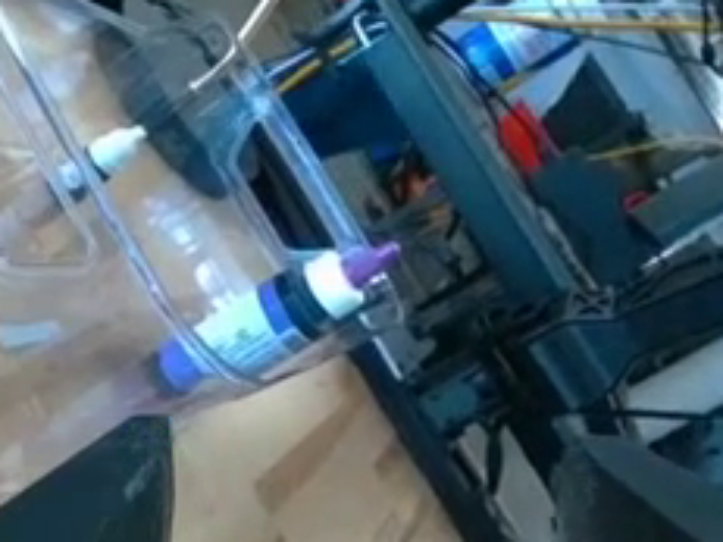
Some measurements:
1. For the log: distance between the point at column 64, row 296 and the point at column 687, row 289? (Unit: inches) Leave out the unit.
20.5
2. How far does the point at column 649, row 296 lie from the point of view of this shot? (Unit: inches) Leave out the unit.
28.3
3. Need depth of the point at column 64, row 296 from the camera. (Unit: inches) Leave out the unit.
10.7
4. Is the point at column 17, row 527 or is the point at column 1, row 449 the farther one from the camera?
point at column 1, row 449
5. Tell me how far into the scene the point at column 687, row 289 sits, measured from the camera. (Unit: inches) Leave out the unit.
27.5
